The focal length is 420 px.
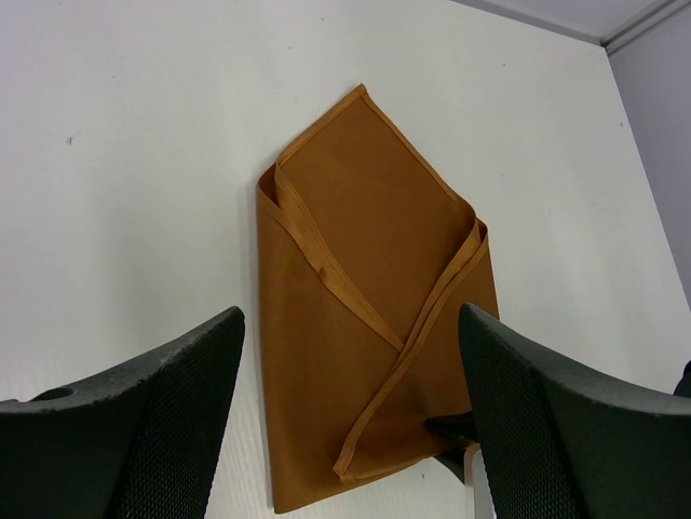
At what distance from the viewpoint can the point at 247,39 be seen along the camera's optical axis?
0.362 meters

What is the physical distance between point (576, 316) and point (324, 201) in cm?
34.1

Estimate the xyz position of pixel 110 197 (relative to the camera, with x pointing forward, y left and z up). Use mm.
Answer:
(279, 160, 43)

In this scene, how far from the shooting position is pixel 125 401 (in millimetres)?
75

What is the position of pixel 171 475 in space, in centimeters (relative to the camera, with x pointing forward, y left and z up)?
(9.3, 4.0, -4.7)

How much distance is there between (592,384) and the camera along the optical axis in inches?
3.21

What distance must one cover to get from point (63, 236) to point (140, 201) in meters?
0.051

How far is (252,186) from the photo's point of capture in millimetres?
331

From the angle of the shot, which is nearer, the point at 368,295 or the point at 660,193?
the point at 368,295

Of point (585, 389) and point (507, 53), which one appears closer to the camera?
point (585, 389)

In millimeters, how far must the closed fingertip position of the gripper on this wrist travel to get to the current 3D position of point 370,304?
211

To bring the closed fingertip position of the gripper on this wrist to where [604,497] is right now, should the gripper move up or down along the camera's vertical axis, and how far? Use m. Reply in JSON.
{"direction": "down", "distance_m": 0.018}

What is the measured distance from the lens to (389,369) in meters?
0.352

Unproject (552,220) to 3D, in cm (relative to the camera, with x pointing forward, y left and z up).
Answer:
(51.9, -24.8, 5.1)

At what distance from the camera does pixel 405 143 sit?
42.1 centimetres

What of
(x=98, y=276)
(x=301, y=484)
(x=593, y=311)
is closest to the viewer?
(x=98, y=276)

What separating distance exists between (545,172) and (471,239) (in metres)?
0.193

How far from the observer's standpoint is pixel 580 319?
501mm

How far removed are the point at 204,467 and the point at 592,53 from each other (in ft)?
2.674

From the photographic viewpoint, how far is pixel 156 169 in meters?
0.298

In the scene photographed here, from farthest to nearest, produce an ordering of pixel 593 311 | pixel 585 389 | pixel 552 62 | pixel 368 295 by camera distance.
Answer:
pixel 552 62, pixel 593 311, pixel 368 295, pixel 585 389

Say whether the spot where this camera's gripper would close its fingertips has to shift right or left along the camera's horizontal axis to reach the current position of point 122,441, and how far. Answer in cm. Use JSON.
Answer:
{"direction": "left", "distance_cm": 3.9}

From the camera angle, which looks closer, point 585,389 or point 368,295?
point 585,389

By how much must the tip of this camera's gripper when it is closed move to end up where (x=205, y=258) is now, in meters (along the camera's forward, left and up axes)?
(0.151, 0.102, 0.020)

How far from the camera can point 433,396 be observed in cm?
36.6

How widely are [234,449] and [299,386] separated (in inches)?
2.35

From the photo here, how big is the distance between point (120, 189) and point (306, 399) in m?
0.195
